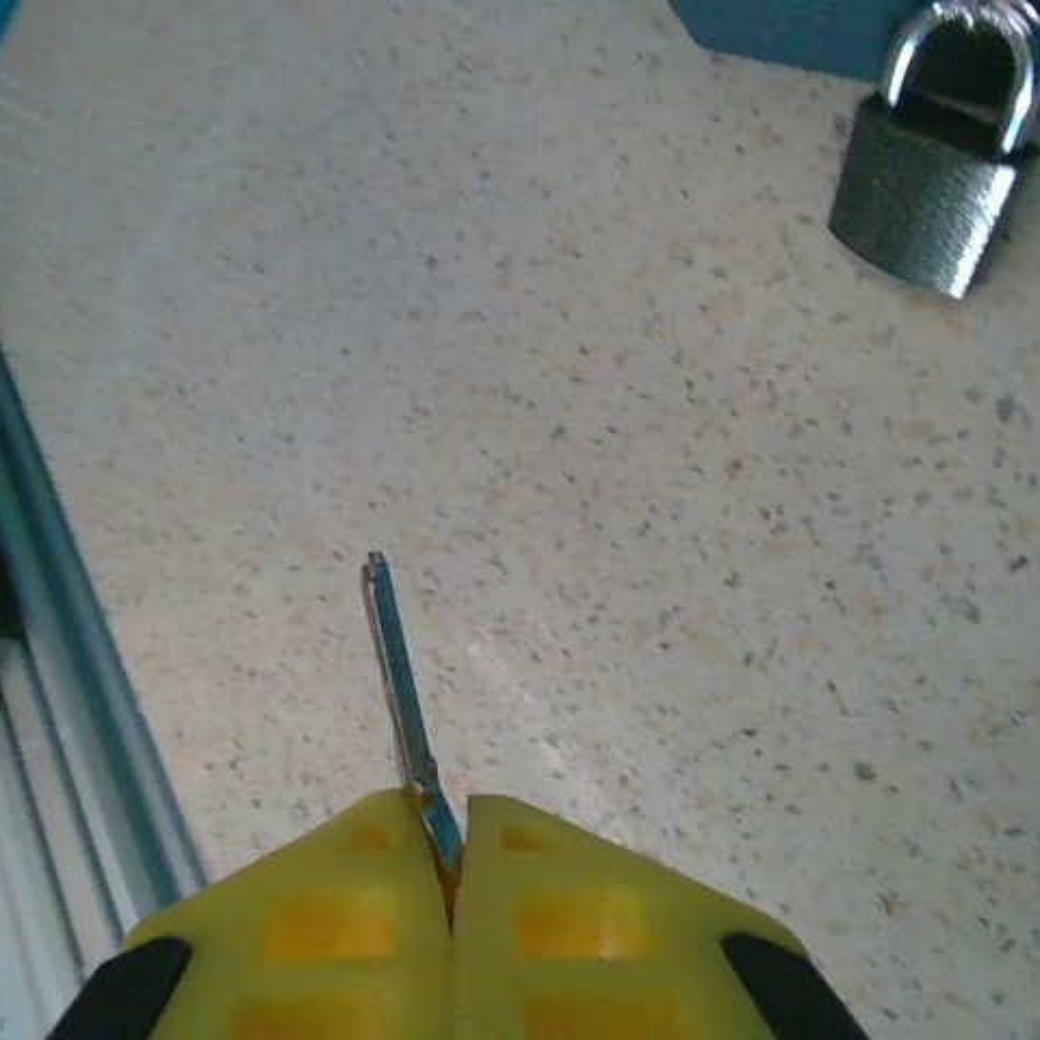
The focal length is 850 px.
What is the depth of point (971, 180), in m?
0.142
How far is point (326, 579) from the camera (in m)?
0.264
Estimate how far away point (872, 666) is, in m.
0.167
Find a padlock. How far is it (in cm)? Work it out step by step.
Position in the image: (930, 178)
Edge pixels: (872, 96), (1030, 172)
Size in the image = sqrt((1030 - 872)**2 + (172 - 96)**2) = 175 px
Physical size ~ 3.1 cm
Distance from the camera = focal length * physical size / size in the image = 850 * 3.1 / 175 = 15.1 cm
